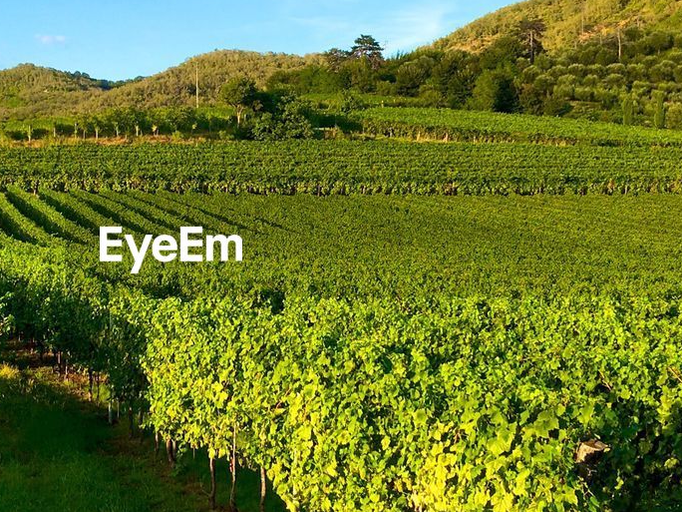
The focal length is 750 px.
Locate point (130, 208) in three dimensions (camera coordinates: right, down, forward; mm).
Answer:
(-17829, -4014, 62037)

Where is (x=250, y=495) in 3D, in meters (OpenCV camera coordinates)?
(-1.92, 5.03, 15.82)

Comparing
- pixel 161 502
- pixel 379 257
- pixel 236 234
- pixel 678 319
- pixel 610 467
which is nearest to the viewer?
pixel 610 467

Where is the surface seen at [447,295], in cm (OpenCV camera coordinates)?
(380, 146, 2827)

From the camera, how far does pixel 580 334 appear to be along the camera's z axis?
18976mm

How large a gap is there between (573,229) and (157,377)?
49876 mm

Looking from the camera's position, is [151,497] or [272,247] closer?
[151,497]

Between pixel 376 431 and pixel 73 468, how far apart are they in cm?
829

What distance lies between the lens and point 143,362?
16457mm

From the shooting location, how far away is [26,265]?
27712 millimetres

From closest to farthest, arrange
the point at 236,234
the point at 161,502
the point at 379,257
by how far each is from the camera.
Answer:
the point at 161,502 < the point at 379,257 < the point at 236,234

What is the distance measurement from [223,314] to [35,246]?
24162 mm

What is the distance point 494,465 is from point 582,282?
87.5 feet

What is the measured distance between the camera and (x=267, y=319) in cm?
1613

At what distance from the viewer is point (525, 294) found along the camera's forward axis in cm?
3076

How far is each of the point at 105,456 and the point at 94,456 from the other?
44 cm

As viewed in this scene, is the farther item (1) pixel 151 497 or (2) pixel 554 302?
(2) pixel 554 302

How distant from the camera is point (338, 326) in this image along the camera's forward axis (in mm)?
18325

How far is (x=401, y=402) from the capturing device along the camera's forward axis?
1011 cm

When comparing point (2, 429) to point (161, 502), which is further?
point (2, 429)

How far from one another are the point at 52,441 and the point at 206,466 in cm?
383

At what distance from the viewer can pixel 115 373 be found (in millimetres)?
18432

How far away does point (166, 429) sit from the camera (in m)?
15.8
